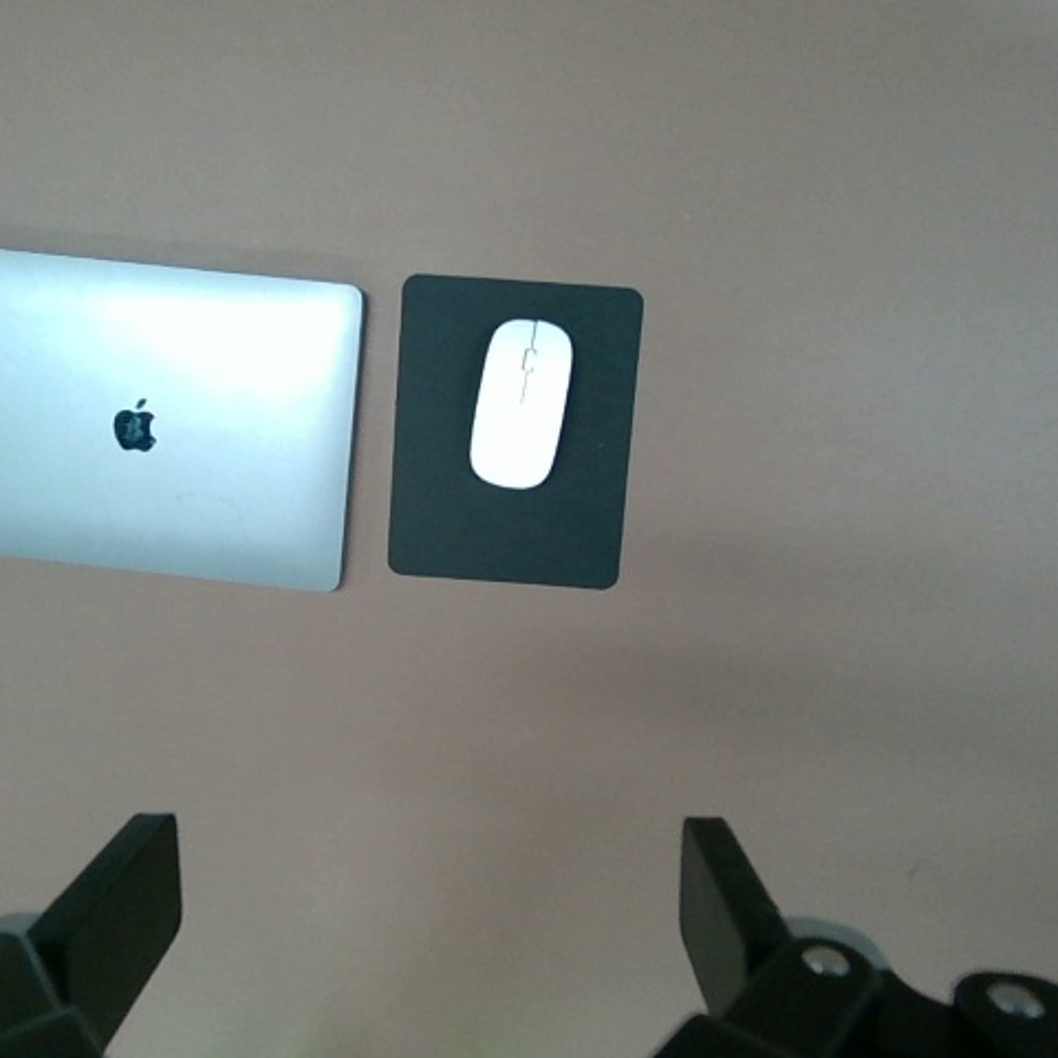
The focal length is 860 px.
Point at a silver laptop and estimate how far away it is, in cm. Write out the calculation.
Pixel: (131, 417)
Endpoints: (116, 565), (146, 265)
Apparent size = √((146 - 116)² + (565 - 265)²) = 301 px
Actual size ≈ 21.1 cm
Depth = focal length × actual size / apparent size = 860 × 21.1 / 301 = 60.3 cm
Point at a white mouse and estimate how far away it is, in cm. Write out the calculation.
Pixel: (527, 369)
Endpoints: (505, 485), (538, 321)
Apparent size = √((538 - 505)² + (485 - 321)²) = 167 px
Actual size ≈ 11.1 cm
Depth = focal length × actual size / apparent size = 860 × 11.1 / 167 = 57.2 cm
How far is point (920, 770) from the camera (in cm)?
62.7
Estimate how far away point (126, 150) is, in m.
0.569
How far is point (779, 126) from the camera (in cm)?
56.1
